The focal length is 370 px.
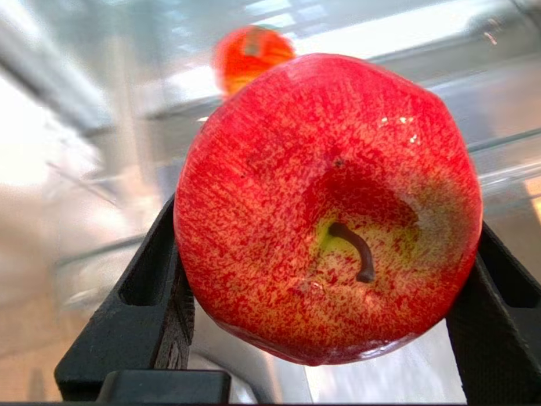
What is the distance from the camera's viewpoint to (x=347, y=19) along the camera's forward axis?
0.402 metres

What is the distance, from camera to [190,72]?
40.6 centimetres

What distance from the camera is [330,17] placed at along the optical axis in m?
0.403

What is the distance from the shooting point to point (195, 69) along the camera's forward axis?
0.405 metres

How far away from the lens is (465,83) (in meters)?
0.419

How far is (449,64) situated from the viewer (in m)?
0.425

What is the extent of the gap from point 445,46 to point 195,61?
28.9cm

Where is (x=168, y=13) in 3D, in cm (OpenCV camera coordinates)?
(-10.0, -18.8, 37.3)

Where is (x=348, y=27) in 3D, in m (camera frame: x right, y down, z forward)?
(0.085, -0.190, 0.402)

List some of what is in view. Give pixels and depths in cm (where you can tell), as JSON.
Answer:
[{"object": "orange-red fruit", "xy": [251, 53], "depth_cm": 32.0}, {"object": "brown stem", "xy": [364, 258]}]

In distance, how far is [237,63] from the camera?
1.056ft

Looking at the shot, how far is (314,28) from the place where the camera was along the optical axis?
402mm
